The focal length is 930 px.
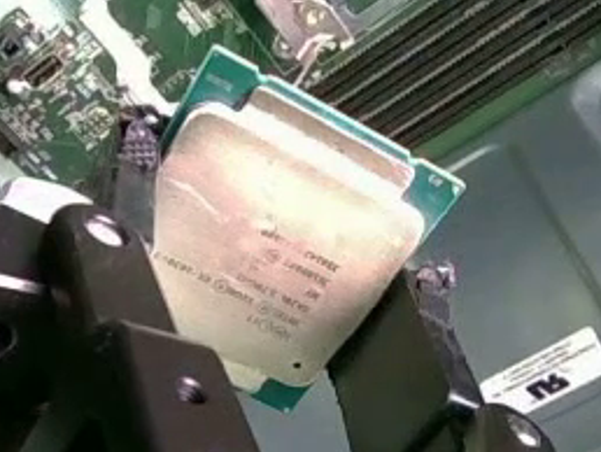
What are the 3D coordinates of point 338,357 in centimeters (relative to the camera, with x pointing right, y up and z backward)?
(0.6, -2.2, -15.7)

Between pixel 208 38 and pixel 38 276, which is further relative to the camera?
pixel 208 38

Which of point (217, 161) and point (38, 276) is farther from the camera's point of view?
point (217, 161)

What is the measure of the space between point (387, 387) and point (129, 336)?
0.060 metres

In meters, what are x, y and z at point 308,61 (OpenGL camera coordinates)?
(0.002, 0.049, -0.285)

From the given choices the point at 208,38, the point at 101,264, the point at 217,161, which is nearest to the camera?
the point at 101,264

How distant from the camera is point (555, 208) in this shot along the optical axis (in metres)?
0.266

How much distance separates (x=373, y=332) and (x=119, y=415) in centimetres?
7.1

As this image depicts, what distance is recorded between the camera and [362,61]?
29.2 centimetres

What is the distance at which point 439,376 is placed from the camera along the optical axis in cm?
13.3

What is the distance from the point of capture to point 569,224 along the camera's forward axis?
0.847ft

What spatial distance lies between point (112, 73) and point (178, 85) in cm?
2.1

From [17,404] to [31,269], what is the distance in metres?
0.017

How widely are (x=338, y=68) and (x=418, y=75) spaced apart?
0.081ft

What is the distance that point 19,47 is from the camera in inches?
10.88

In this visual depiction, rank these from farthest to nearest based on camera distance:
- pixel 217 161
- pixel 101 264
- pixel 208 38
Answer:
pixel 208 38 > pixel 217 161 > pixel 101 264

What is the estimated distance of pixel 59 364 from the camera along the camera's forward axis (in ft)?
0.336

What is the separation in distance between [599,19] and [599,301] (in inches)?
4.05

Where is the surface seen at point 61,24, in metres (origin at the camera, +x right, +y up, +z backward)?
(-0.073, 0.062, -0.280)

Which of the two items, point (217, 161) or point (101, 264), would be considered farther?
point (217, 161)

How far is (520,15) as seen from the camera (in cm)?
28.9

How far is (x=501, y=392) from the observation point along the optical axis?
0.227 m

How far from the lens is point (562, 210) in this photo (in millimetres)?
264
